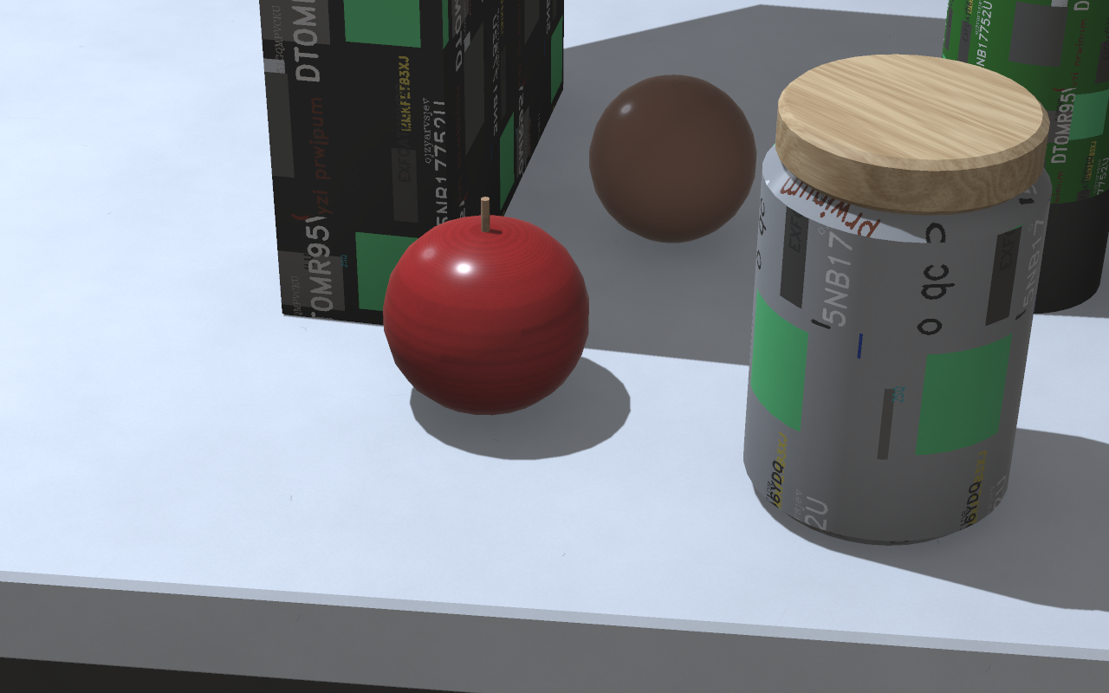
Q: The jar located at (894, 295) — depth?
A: About 49.8 centimetres
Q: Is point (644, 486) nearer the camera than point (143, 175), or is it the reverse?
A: Point (644, 486)
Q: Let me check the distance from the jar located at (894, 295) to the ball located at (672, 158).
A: About 17.0 centimetres
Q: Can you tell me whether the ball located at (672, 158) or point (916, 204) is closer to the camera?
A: Point (916, 204)
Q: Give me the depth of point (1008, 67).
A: About 61.1 centimetres
